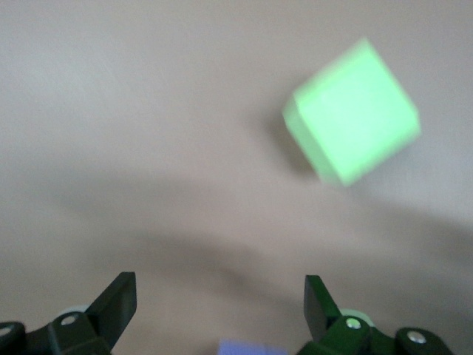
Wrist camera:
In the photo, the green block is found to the right of the gripper.
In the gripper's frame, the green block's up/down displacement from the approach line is 10 centimetres up.
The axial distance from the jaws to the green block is 2 centimetres.
